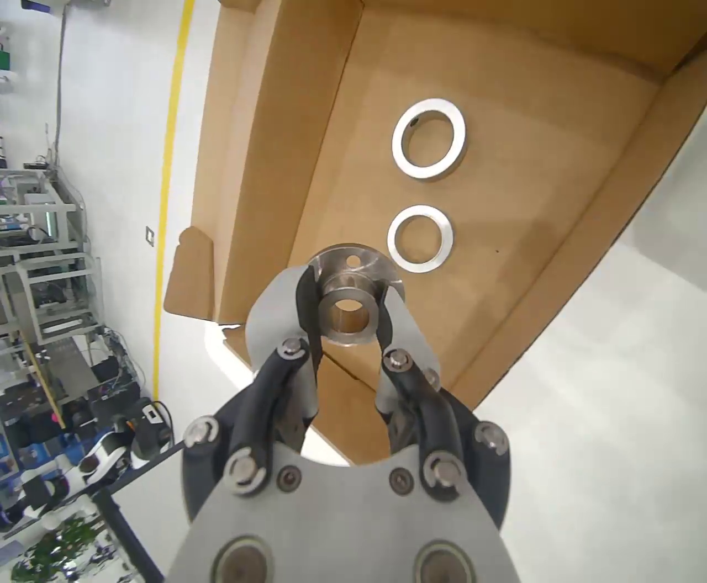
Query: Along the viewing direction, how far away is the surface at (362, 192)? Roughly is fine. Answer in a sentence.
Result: The surface at (362, 192) sits about 9 in away.
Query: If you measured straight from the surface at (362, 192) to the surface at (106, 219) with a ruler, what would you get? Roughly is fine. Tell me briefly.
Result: ~126 in
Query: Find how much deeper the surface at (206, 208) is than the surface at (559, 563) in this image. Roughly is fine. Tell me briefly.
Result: Roughly 8 in.
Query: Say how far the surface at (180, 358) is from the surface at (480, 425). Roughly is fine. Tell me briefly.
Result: Looks like 101 in.
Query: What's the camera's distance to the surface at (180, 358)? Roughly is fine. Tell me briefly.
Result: 85 in.
